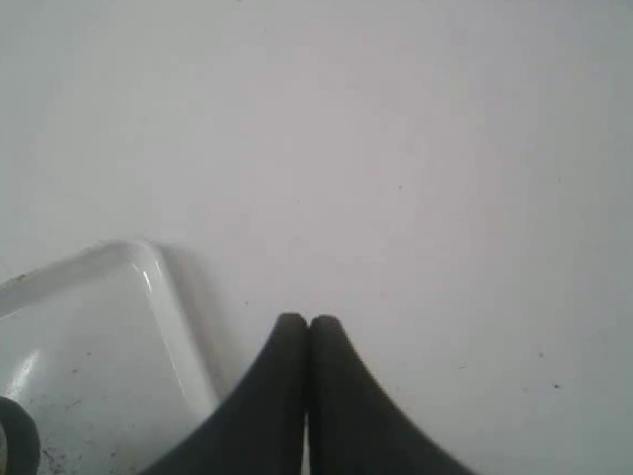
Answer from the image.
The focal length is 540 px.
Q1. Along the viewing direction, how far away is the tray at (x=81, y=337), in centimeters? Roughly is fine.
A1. 34cm or so.

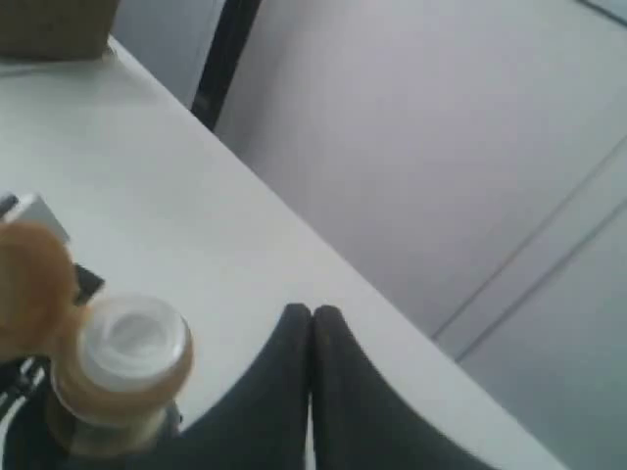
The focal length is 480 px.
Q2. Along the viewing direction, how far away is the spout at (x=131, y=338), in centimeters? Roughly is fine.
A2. 14cm or so.

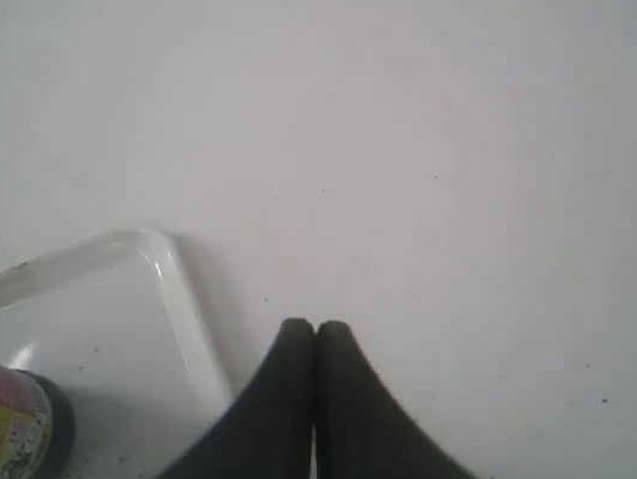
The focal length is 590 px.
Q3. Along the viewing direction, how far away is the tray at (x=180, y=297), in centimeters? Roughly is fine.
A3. 34cm or so.

